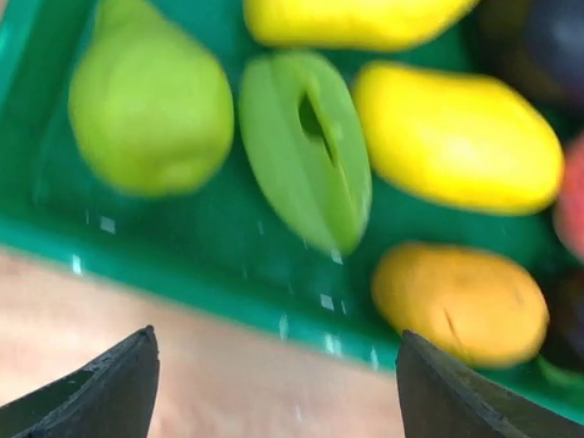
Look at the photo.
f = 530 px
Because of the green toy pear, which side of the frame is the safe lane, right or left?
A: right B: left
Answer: A: right
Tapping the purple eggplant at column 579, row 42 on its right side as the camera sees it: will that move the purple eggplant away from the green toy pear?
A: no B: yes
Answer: A: no
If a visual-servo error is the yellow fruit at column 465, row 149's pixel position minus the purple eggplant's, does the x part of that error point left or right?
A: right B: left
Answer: B: left
